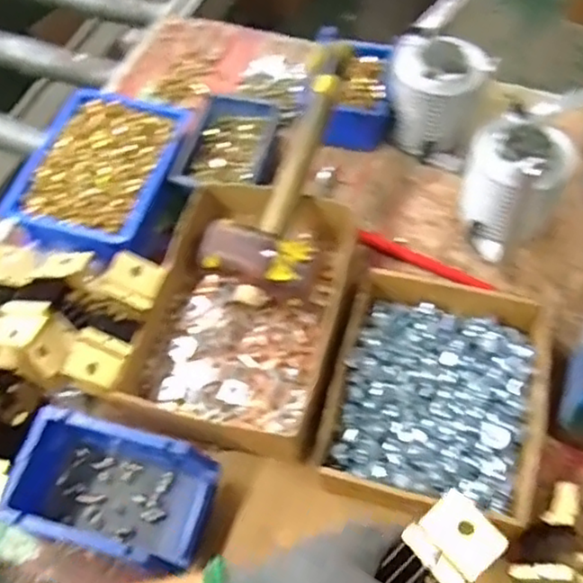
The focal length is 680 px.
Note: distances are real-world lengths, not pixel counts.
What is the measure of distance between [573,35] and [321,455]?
1.75m

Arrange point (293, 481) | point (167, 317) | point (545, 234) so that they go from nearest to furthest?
1. point (293, 481)
2. point (167, 317)
3. point (545, 234)

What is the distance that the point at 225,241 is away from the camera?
2.169 feet

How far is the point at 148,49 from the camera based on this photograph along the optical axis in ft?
3.13

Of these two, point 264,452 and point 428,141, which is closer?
point 264,452

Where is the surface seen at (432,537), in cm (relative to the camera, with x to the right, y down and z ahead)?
(8.6, 15.1, 41.5)

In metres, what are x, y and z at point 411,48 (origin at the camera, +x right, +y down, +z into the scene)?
(0.135, -0.273, 0.759)

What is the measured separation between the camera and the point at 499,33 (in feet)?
6.69

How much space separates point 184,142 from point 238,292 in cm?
20.3

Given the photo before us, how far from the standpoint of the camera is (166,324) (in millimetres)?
707

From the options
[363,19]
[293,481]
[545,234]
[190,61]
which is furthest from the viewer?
[363,19]

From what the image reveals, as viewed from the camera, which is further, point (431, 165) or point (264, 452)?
point (431, 165)

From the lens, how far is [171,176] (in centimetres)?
75.9

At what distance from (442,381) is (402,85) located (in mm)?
343

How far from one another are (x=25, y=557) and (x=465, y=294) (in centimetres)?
47.4

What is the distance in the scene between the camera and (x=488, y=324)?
66.6 cm

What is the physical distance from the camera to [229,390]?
0.65 meters

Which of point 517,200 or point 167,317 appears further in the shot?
point 167,317

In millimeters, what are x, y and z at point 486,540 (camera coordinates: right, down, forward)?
(117, 149, 407)

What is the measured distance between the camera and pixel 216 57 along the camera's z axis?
937mm

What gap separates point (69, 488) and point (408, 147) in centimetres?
53.1

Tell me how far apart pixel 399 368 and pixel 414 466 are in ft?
0.32

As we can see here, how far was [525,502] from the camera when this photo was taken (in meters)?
0.57
